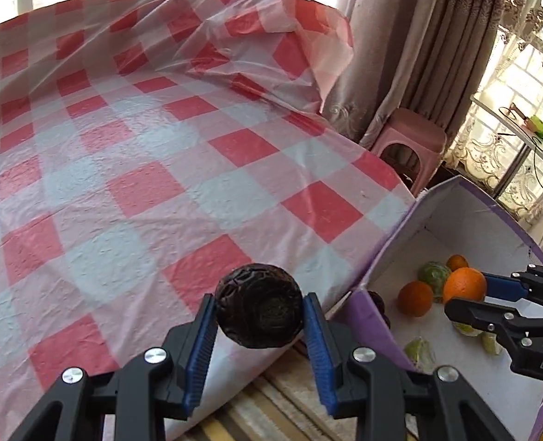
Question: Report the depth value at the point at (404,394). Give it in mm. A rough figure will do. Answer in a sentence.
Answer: It's roughly 62 millimetres from the lens.

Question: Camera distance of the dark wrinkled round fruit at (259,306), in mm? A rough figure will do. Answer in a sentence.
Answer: It's roughly 110 millimetres from the lens.

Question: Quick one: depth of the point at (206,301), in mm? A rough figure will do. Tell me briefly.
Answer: Somewhere near 107 millimetres.

